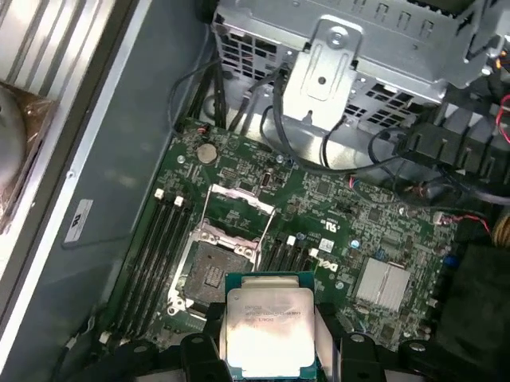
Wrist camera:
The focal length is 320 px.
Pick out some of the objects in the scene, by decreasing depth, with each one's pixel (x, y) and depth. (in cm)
- black cable: [247, 97]; 33.8 cm
- black cable: [220, 113]; 33.6 cm
- green motherboard: [221, 202]; 32.0 cm
- black ram slot: [162, 208]; 31.8 cm
- black cable: [455, 210]; 31.7 cm
- black ram slot: [178, 236]; 31.7 cm
- black ram slot: [142, 295]; 31.4 cm
- black cable: [371, 154]; 31.0 cm
- black cable: [170, 120]; 29.1 cm
- black cable: [280, 79]; 26.3 cm
- black cable: [474, 191]; 23.7 cm
- metal cpu socket: [270, 331]; 15.2 cm

